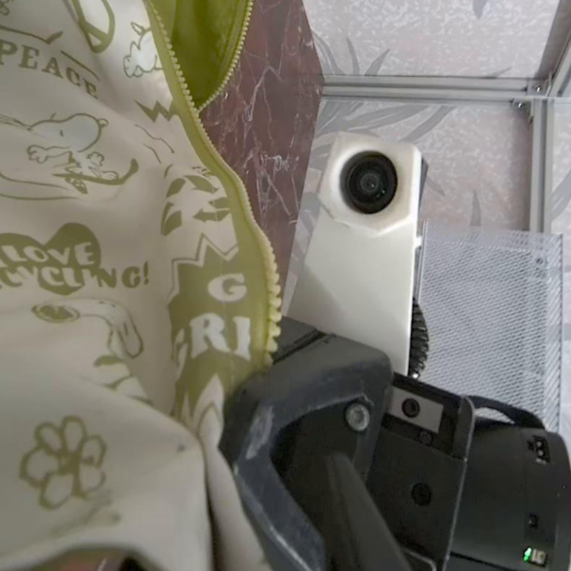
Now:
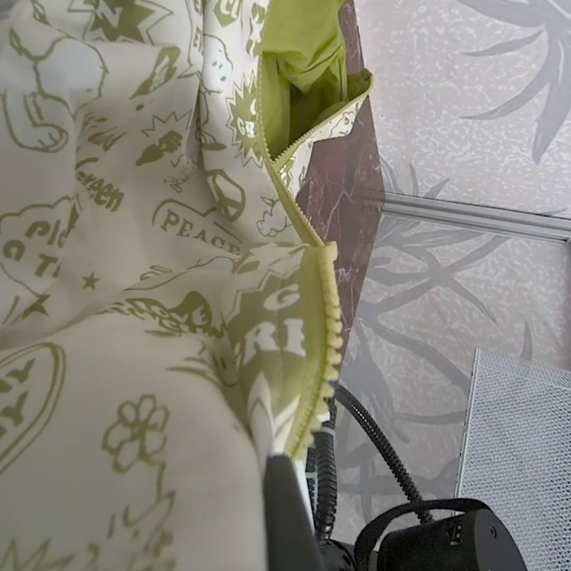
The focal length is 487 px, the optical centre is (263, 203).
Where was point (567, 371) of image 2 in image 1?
[515, 232]
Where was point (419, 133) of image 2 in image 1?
out of view
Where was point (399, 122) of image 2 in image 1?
out of view
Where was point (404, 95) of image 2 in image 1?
out of view
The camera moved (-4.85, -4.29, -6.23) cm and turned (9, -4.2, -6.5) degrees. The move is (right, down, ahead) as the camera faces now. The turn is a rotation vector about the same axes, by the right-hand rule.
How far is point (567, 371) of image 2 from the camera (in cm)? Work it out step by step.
Match in image 1: (515, 232)
Lens distortion: small, but non-square pixels can throw off triangulation
Depth by eye ≈ 78.0 cm
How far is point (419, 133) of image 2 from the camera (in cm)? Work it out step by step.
Match in image 1: out of view, so can't triangulate
Depth by eye ≈ 81.7 cm
